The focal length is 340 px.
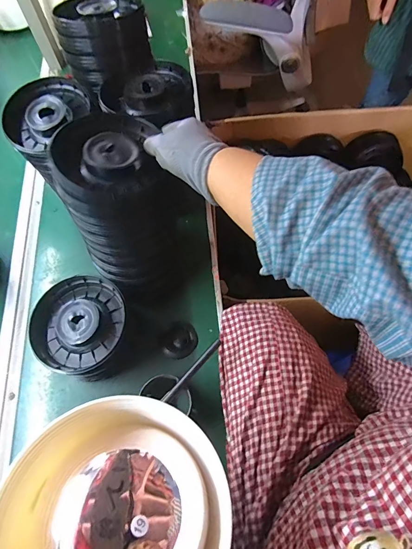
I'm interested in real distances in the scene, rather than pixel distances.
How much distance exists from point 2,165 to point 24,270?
29.9cm

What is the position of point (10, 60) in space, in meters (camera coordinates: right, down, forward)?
(-0.506, -0.556, 0.876)

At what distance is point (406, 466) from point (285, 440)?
183mm

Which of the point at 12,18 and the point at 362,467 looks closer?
the point at 362,467

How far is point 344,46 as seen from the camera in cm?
200.0

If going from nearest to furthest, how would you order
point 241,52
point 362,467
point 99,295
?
point 362,467
point 99,295
point 241,52

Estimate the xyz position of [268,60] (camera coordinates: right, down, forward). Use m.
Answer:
(0.218, -0.750, 1.182)

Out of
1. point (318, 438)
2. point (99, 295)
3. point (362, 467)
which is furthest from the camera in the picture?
point (99, 295)

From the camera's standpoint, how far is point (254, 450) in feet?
1.41

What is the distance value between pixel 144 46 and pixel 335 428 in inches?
25.81

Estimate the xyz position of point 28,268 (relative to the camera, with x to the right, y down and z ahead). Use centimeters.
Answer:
(-32.1, -1.0, 61.2)

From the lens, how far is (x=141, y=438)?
0.28m

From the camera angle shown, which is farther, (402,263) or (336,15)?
(336,15)

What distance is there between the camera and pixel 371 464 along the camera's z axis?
29.4 centimetres

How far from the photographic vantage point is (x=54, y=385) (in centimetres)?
53.4

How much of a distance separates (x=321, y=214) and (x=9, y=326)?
0.53 metres

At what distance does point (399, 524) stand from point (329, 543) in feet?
0.17

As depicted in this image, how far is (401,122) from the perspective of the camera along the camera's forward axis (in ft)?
2.92

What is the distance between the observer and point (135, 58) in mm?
560

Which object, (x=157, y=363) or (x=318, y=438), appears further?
(x=157, y=363)

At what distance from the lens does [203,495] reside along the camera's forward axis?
0.26 meters

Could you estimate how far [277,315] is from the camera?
1.761 feet

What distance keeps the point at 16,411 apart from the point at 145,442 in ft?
1.14
